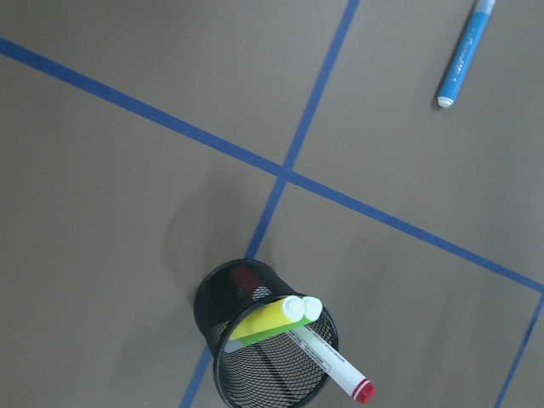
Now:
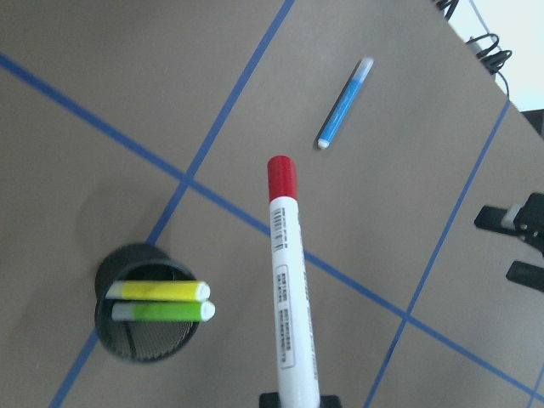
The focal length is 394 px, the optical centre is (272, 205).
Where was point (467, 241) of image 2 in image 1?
out of view
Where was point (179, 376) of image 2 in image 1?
out of view
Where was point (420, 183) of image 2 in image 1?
out of view
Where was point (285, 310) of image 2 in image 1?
moved
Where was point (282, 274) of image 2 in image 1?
moved
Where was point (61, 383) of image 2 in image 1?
out of view
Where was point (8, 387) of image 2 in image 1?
out of view
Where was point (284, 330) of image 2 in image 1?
moved
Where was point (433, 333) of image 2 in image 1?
out of view
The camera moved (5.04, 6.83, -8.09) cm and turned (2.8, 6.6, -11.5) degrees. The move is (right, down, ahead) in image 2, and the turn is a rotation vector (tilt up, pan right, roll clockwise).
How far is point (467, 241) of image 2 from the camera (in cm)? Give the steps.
Same point in image 1: out of view, so can't triangulate
Depth: about 64.3 cm
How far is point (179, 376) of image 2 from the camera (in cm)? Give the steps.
Same point in image 1: out of view, so can't triangulate
Depth: about 47.5 cm
